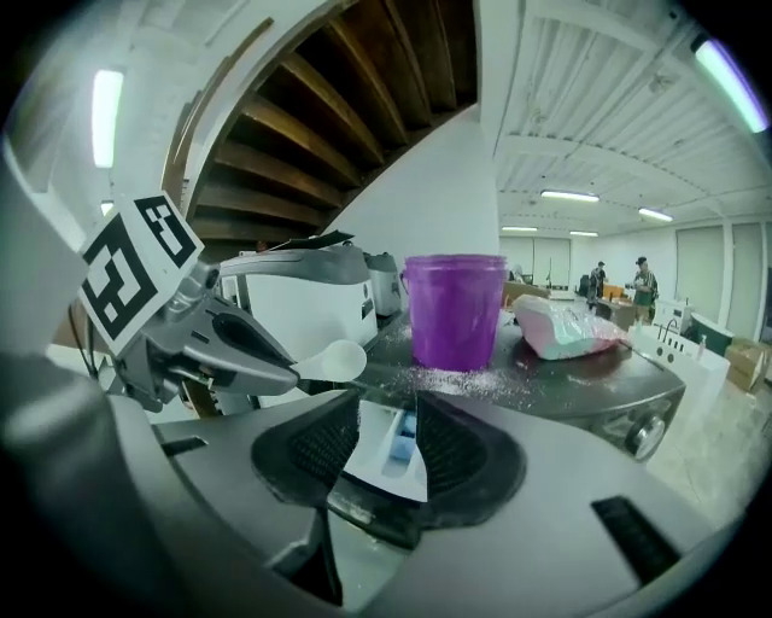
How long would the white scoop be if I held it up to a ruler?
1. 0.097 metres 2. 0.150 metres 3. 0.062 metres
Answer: 3
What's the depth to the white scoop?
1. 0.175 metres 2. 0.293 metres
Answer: 1
